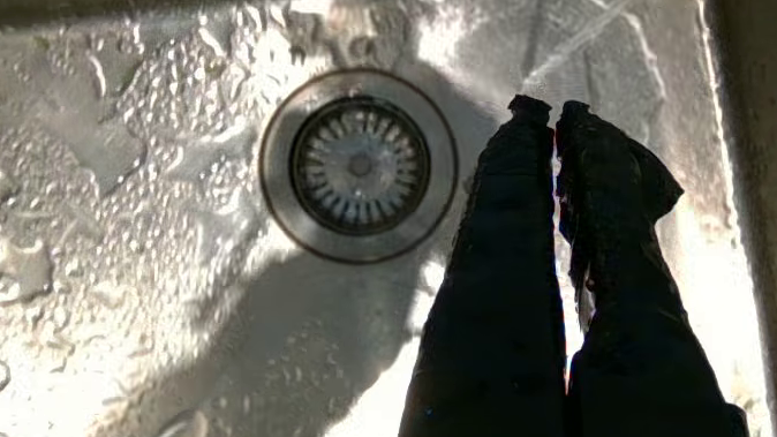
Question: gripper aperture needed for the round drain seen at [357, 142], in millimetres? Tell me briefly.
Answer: The real-world width of the round drain seen at [357, 142] is close to 111 mm.

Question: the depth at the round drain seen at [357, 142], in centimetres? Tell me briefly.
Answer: The round drain seen at [357, 142] lies at roughly 43.8 cm from the camera.

